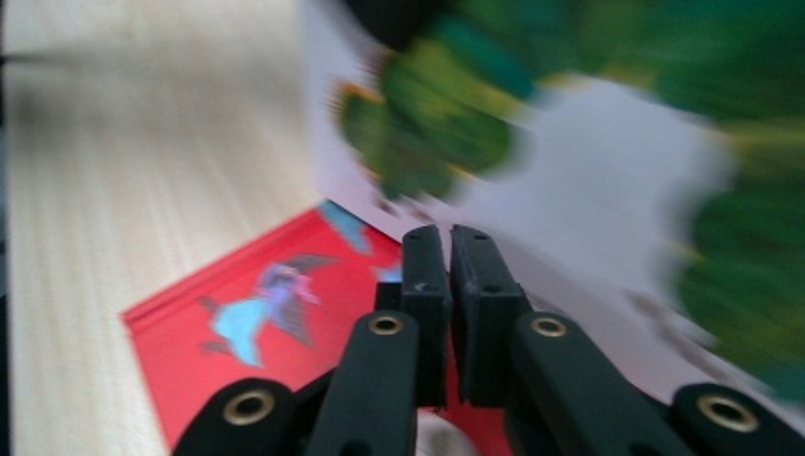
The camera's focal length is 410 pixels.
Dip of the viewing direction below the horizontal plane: 53°
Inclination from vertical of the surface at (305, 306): 88°
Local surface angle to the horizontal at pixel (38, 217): 0°
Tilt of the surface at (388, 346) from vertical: 58°
